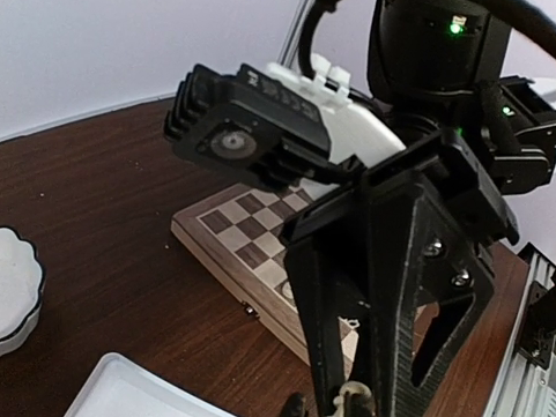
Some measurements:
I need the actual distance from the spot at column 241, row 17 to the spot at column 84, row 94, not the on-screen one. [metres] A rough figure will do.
0.35
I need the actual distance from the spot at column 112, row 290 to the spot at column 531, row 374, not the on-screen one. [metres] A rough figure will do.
0.56
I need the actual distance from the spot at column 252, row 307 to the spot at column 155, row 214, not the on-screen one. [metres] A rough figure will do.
0.17
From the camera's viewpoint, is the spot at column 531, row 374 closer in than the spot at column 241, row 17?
Yes
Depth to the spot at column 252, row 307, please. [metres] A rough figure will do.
0.41
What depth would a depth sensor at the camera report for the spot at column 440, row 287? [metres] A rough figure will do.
0.14
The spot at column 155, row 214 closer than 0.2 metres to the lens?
No
